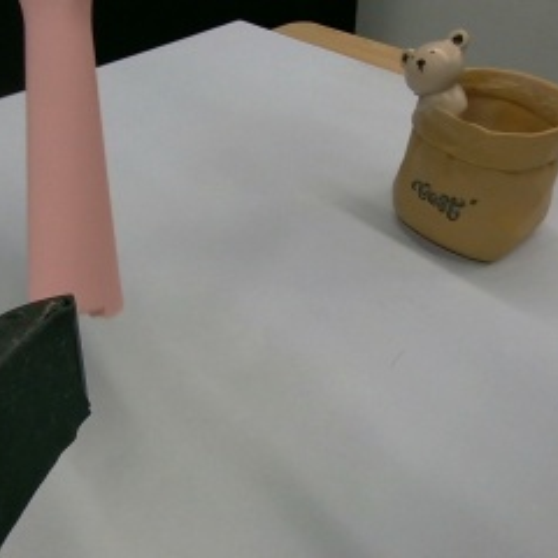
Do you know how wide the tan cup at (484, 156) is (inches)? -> Just about 2.9 inches.
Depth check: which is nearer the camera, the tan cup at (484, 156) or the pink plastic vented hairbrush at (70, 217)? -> The pink plastic vented hairbrush.
